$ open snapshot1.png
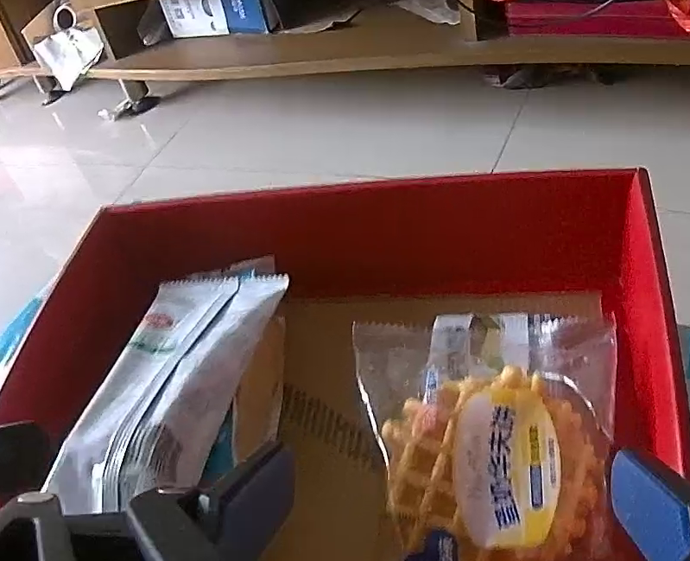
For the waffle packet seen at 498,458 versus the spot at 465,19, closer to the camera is the waffle packet seen at 498,458.
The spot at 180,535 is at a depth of 3.2 inches.
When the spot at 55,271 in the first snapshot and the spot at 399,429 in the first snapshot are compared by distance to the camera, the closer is the spot at 399,429 in the first snapshot.
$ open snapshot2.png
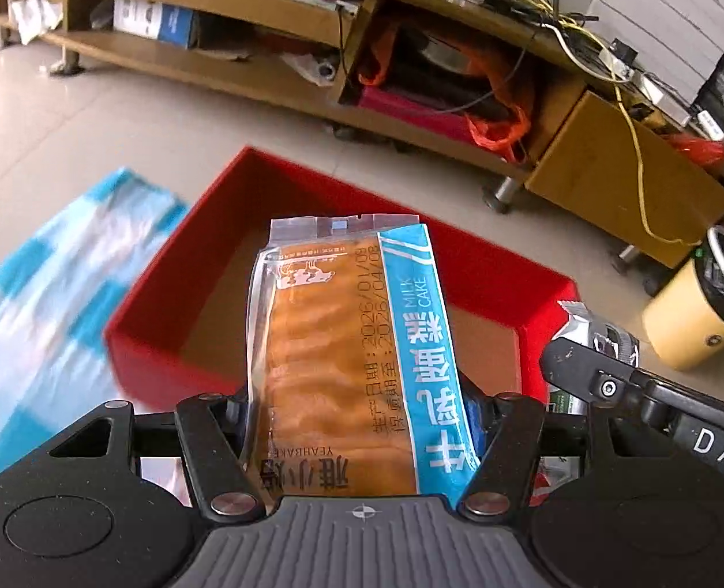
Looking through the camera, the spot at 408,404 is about 4.8 inches away.
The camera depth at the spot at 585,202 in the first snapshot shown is 10.7 inches.
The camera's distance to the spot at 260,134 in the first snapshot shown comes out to 39.6 inches.
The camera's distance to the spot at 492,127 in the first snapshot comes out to 33.6 inches.
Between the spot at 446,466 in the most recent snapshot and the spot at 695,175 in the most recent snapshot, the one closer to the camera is the spot at 446,466 in the most recent snapshot.
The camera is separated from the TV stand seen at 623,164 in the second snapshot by 26.2 inches.
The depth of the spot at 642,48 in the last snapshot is 30.3 inches.
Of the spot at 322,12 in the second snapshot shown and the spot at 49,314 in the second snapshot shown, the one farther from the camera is the spot at 322,12 in the second snapshot shown.
